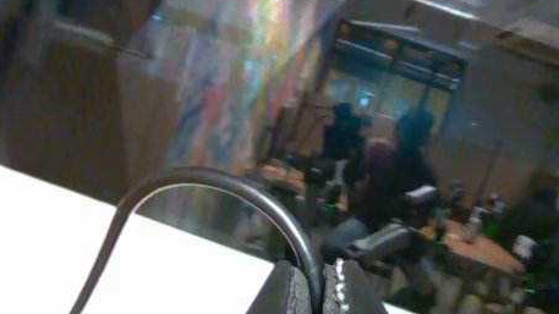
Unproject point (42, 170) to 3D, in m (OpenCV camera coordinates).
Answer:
(-0.438, 0.024, 0.780)

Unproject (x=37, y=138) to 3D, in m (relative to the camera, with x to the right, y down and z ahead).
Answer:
(-0.447, -0.035, 0.779)

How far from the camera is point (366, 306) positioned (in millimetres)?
71

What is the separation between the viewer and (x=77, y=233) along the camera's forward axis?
26.41 inches

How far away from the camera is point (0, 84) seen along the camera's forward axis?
2.389 ft

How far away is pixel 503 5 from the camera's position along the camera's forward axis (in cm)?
115.8

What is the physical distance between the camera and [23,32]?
0.71 meters

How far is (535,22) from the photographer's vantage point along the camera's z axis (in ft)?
3.76

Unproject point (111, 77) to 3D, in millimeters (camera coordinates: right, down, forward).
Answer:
(-332, -159, 820)

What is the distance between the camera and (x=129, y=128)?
80.5cm

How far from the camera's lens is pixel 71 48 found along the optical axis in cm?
80.8

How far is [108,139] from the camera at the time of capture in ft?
2.61
